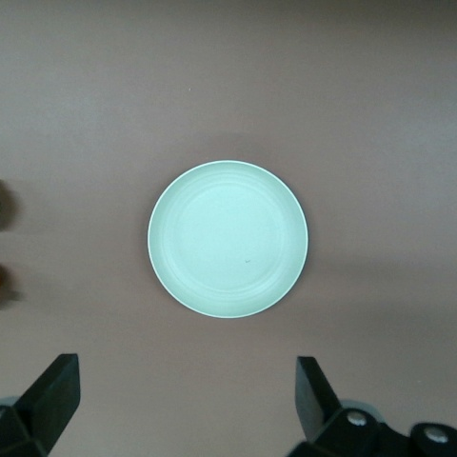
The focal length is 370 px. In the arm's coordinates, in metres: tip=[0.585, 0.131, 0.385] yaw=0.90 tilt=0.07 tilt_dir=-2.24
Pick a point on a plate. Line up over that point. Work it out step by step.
Plate: pixel (228, 233)
Going straight down, the gripper lands at: (223, 240)
Offset right in the image ≈ 0.008 m
Offset up in the image ≈ 0.010 m
Image right, in the arm's axes = (cos(yaw), sin(yaw)) = (cos(0.90), sin(0.90)) = (0.622, 0.783)
Image up, in the arm's axes = (-sin(yaw), cos(yaw)) = (-0.783, 0.622)
Move = offset right × image right + offset up × image up = 0.008 × (0.622, 0.783) + 0.010 × (-0.783, 0.622) = (-0.003, 0.012) m
Goal = tip + move = (0.585, 0.131) + (-0.003, 0.012) = (0.582, 0.143) m
Distance to move = √((-0.003)² + 0.012²) = 0.012 m
Lined up already (within 0.02 m)? 0.012 < 0.02, so yes
